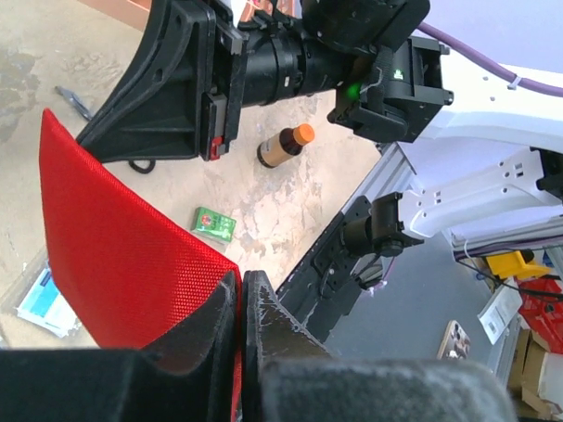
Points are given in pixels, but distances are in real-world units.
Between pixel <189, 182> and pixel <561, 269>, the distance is 1.27 metres.
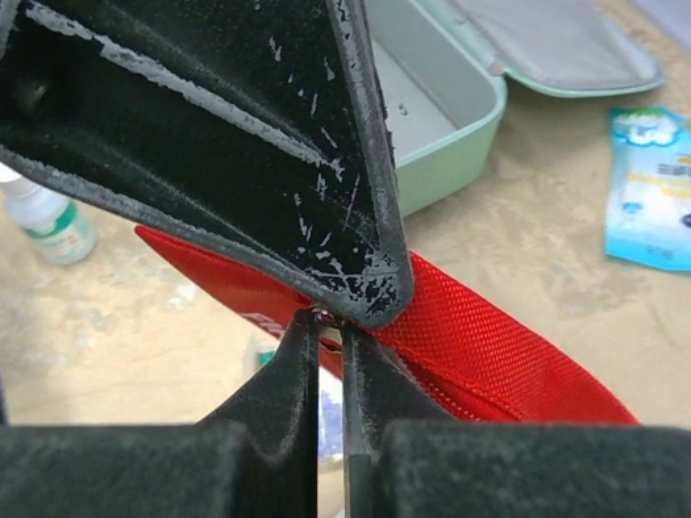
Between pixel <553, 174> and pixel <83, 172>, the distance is 0.48 metres.
